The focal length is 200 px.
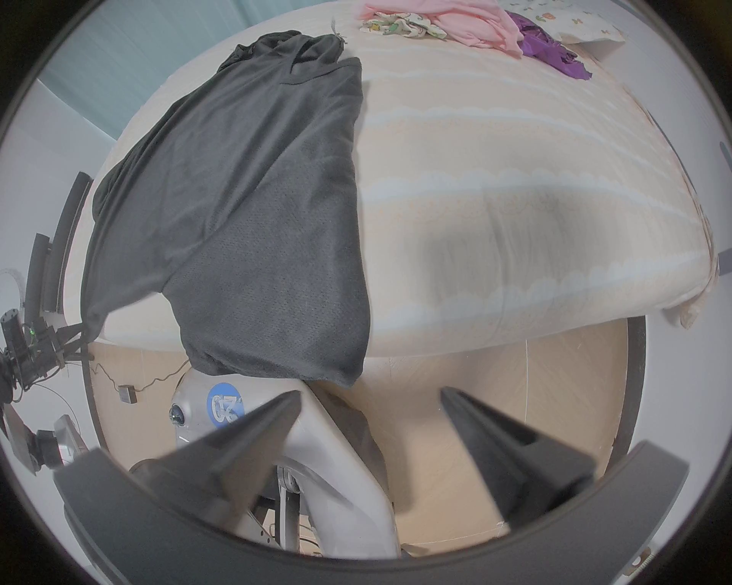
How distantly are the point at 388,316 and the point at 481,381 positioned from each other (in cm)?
53.1

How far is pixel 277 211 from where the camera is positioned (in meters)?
0.11

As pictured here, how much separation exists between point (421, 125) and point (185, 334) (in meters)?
0.23

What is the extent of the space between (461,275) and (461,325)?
0.089 feet

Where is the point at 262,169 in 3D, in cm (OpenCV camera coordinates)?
(-7.0, -8.4, 11.2)

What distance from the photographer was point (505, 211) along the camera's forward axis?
0.10 m

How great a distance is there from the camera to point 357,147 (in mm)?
116

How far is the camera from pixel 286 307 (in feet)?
0.34

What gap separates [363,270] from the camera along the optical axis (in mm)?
104

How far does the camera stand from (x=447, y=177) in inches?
4.16

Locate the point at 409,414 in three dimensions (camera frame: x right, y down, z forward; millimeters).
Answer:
(120, 331, 480)

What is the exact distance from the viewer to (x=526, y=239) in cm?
9.6

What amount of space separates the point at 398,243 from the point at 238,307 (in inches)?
3.94

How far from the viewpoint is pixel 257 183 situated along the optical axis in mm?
111

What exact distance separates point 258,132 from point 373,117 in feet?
0.31

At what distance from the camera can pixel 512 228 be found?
9.7 centimetres

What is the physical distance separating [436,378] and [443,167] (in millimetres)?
503

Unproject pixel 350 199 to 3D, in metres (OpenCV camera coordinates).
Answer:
(-0.008, -0.053, 0.106)
